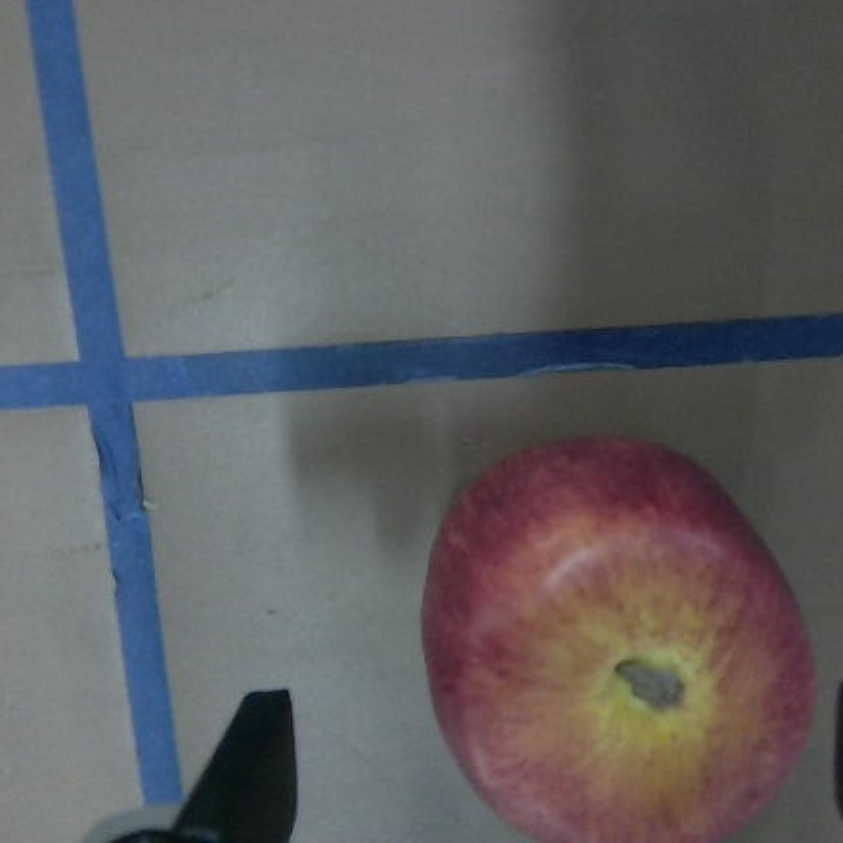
wrist-cam vertical offset from the tool axis to the red apple (mm; positive means up) ... 16
lateral gap from the jaws to the red apple (mm; count left as positive) ... -9
